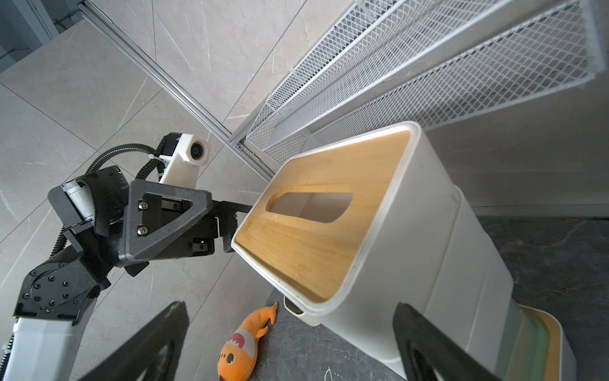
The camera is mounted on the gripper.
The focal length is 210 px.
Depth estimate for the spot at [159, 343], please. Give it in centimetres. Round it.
7 cm
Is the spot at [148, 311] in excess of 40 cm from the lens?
yes
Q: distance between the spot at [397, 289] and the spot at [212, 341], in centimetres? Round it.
81 cm
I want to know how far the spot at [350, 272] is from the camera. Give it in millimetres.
97 mm
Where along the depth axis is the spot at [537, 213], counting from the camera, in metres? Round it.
0.36 m
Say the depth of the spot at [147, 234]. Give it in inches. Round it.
7 in
